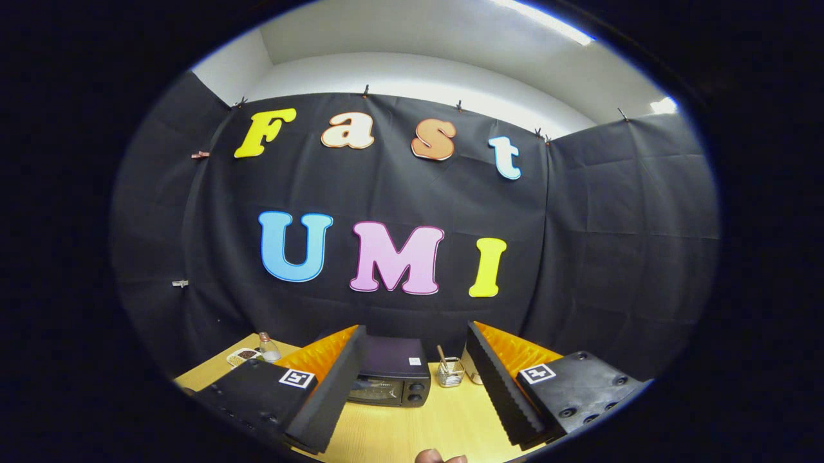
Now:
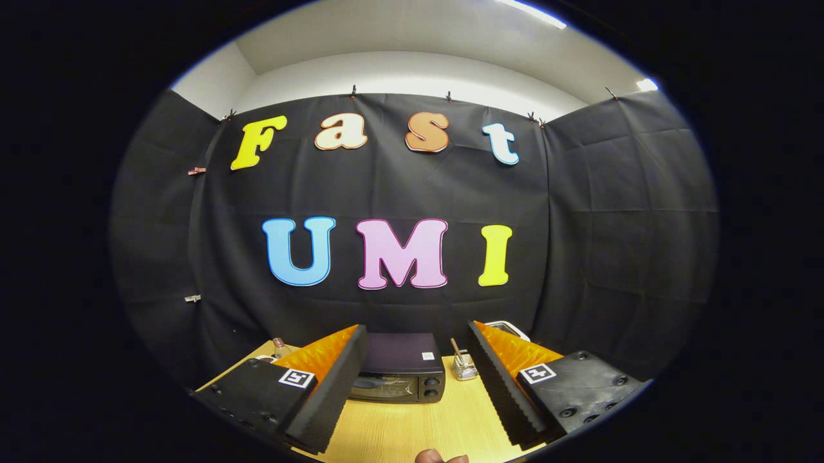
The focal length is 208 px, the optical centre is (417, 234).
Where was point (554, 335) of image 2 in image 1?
hidden
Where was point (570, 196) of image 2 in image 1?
[569, 212]
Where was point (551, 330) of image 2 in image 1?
hidden
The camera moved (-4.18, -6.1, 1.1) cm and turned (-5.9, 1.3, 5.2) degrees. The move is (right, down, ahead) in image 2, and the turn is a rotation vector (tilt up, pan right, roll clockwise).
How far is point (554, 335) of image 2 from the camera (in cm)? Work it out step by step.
In image 1: hidden, so can't triangulate
Depth by eye ≈ 80.8 cm
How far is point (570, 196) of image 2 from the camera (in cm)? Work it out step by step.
In image 1: (569, 212)
Lens distortion: too large to triangulate
Depth by eye ≈ 82.6 cm
